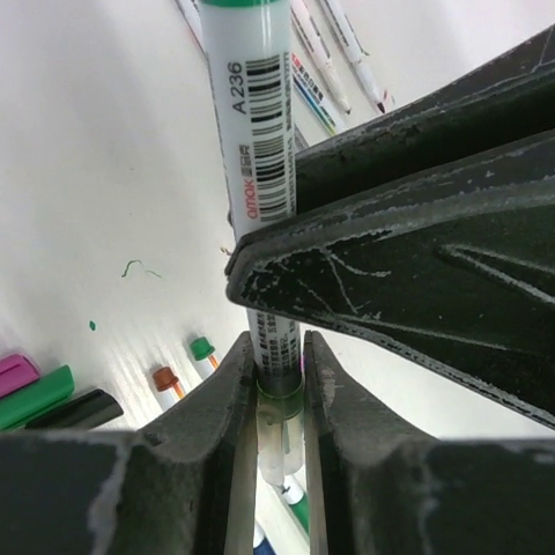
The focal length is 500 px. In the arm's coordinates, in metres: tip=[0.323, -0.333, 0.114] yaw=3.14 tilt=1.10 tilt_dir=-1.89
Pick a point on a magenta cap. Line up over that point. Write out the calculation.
Magenta cap: pixel (0, 378)
Spot straight below the gripper: (282, 341)
Gap right in the picture ≈ -0.070 m
Gap up in the picture ≈ -0.013 m
Picture right, in the arm's axes = (cos(yaw), sin(yaw)) = (cos(3.14), sin(3.14)) = (-1.000, 0.002)
Picture up, in the arm's axes = (-sin(yaw), cos(yaw)) = (-0.002, -1.000)
Move = gap right * picture right + gap up * picture up = -0.070 * (-1.000, 0.002) + (-0.013) * (-0.002, -1.000) = (0.070, 0.013) m
Goal = tip + move = (0.323, -0.333) + (0.070, 0.013) = (0.393, -0.320) m
Length of the move = sqrt(0.070^2 + 0.013^2) = 0.071 m
Lined up before moving (within 0.02 m)? 0.071 >= 0.02, so no
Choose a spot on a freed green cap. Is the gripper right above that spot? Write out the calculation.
Freed green cap: pixel (6, 415)
Spot straight below the gripper: (282, 341)
Gap right in the picture ≈ -0.068 m
Gap up in the picture ≈ -0.027 m
Picture right, in the arm's axes = (cos(yaw), sin(yaw)) = (cos(3.14), sin(3.14)) = (-1.000, 0.002)
Picture up, in the arm's axes = (-sin(yaw), cos(yaw)) = (-0.002, -1.000)
Move = gap right * picture right + gap up * picture up = -0.068 * (-1.000, 0.002) + (-0.027) * (-0.002, -1.000) = (0.068, 0.027) m
Goal = tip + move = (0.323, -0.333) + (0.068, 0.027) = (0.391, -0.306) m
Length of the move = sqrt(0.068^2 + 0.027^2) = 0.073 m
Lined up (within 0.02 m)? 0.073 >= 0.02, so no
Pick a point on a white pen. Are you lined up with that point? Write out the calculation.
White pen: pixel (347, 34)
Spot straight below the gripper: (282, 341)
Gap right in the picture ≈ 0.098 m
Gap up in the picture ≈ 0.181 m
Picture right, in the arm's axes = (cos(yaw), sin(yaw)) = (cos(3.14), sin(3.14)) = (-1.000, 0.002)
Picture up, in the arm's axes = (-sin(yaw), cos(yaw)) = (-0.002, -1.000)
Move = gap right * picture right + gap up * picture up = 0.098 * (-1.000, 0.002) + 0.181 * (-0.002, -1.000) = (-0.098, -0.181) m
Goal = tip + move = (0.323, -0.333) + (-0.098, -0.181) = (0.225, -0.514) m
Length of the move = sqrt((-0.098)^2 + (-0.181)^2) = 0.206 m
Lined up (within 0.02 m)? 0.206 >= 0.02, so no
